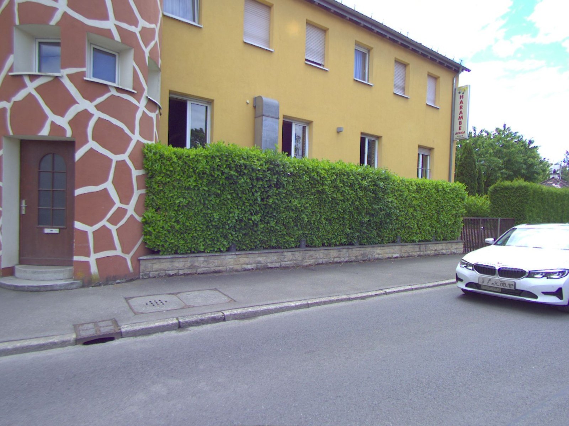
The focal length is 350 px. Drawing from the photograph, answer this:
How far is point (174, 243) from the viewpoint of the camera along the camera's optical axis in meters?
7.14

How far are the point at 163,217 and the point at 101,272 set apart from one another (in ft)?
5.08

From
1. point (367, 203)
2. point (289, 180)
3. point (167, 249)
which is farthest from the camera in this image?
point (367, 203)

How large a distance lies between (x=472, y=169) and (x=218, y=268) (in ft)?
59.9

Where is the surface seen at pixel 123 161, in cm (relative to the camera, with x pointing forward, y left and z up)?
(631, 297, 92)

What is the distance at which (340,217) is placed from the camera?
9833mm

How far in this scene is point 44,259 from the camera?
19.9 ft

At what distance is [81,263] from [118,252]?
620mm

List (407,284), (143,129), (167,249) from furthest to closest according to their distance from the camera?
1. (407,284)
2. (167,249)
3. (143,129)

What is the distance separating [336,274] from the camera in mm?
8091

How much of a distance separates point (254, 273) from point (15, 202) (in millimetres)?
4728

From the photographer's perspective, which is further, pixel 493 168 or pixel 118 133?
pixel 493 168

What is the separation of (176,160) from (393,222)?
7.10m

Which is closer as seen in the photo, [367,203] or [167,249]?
[167,249]

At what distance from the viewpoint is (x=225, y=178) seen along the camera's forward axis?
7.64 metres

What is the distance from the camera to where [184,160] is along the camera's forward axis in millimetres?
7153

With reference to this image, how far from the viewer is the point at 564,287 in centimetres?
625

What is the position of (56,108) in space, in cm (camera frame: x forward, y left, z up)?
(556, 376, 166)

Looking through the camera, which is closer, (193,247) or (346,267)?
(193,247)

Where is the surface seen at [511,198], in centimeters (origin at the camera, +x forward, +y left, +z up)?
(1700, -1058, 66)

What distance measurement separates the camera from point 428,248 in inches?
487

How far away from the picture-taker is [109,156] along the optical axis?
20.0 feet

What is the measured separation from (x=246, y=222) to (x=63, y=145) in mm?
3884
